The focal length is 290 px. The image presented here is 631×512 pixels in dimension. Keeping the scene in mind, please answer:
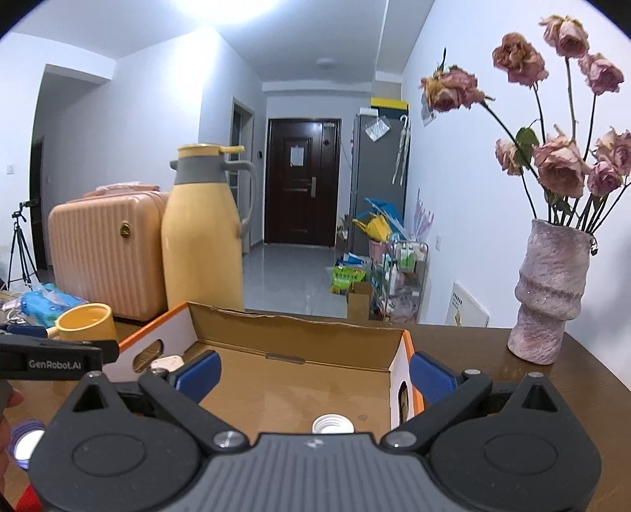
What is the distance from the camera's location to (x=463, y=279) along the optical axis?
1295 millimetres

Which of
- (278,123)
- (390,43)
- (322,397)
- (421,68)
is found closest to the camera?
(322,397)

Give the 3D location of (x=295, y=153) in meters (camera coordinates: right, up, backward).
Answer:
(-0.340, 2.074, -4.334)

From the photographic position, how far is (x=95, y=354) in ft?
0.434

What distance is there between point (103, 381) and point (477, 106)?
1532 mm

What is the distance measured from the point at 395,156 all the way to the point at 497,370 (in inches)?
107.49

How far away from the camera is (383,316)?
212.9 centimetres

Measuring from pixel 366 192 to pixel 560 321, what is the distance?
2641 mm

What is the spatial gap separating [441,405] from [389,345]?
32.3 cm

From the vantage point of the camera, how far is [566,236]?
0.322m

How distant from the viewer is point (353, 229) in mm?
2957

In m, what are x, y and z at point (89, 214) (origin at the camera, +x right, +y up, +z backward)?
(-0.414, 0.128, -0.406)

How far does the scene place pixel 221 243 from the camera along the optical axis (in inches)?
17.29

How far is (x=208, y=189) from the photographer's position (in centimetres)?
41.7

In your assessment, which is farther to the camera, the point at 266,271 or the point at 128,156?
the point at 266,271

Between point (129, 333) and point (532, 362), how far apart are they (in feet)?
2.367

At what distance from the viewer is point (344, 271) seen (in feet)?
9.051

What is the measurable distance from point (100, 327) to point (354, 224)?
279.1 centimetres

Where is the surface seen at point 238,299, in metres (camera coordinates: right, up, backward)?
(-0.135, -0.026, -0.498)

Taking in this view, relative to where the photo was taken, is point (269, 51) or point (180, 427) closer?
point (180, 427)

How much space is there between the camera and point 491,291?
1005mm

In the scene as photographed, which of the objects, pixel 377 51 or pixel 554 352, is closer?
pixel 554 352

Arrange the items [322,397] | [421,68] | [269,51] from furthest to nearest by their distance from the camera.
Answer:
[269,51] > [421,68] > [322,397]
